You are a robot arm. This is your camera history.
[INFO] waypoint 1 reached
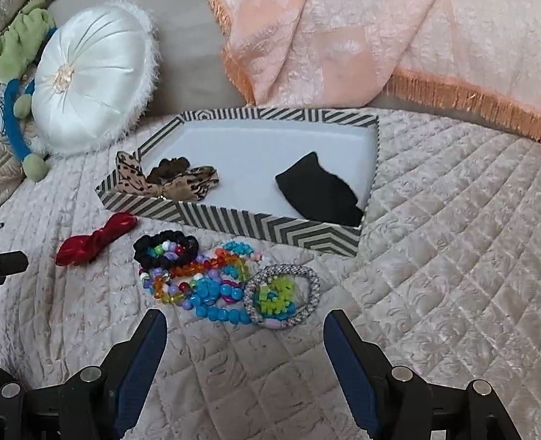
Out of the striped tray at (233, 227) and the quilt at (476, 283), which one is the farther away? the striped tray
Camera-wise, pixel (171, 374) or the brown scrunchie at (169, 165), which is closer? pixel (171, 374)
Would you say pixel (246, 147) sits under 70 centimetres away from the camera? yes
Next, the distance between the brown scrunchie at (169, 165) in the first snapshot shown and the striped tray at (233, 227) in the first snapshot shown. about 16.3 centimetres
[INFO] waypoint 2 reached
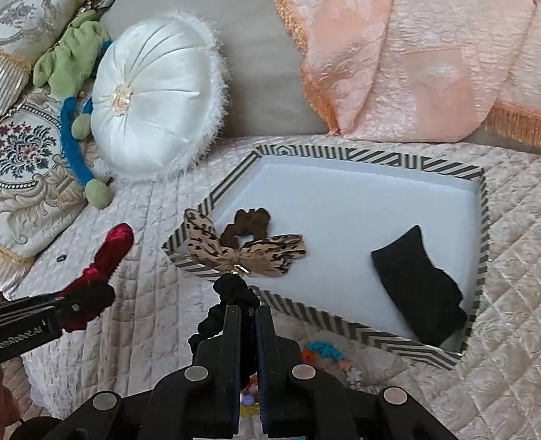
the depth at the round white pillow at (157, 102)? about 48.5 centimetres
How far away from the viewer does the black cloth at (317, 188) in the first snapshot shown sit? about 27.6 centimetres
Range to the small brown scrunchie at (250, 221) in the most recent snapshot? about 34.6 centimetres
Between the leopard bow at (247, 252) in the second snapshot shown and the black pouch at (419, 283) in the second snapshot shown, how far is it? about 17.5 centimetres
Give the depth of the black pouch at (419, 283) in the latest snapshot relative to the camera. about 20.8 centimetres
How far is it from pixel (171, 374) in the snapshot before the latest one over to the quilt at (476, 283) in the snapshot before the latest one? about 26.3 centimetres
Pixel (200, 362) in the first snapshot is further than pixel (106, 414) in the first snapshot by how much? about 13.7 centimetres
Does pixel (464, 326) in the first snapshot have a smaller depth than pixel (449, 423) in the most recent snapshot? no
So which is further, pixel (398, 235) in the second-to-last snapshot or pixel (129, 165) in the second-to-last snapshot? pixel (129, 165) in the second-to-last snapshot
